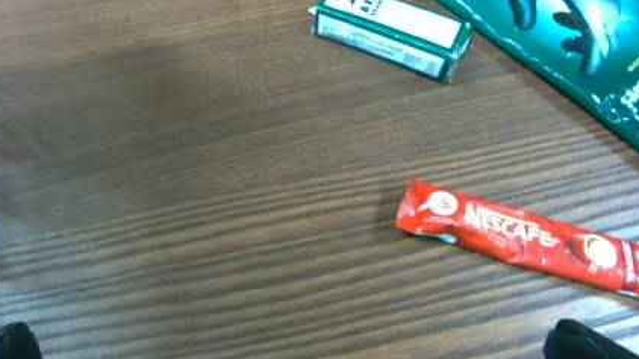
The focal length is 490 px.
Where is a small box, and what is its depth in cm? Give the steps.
Pixel: (365, 20)
Edge pixels: (320, 1), (462, 55)
Span in the image = √((462 − 320)² + (55 − 1)²) = 152 px
Actual span ≈ 9.3 cm
Distance from the camera = focal length × actual span / span in the image = 490 × 9.3 / 152 = 30.0 cm
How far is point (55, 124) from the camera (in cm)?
28.7
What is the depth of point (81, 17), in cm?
33.0
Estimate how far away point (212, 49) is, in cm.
31.9
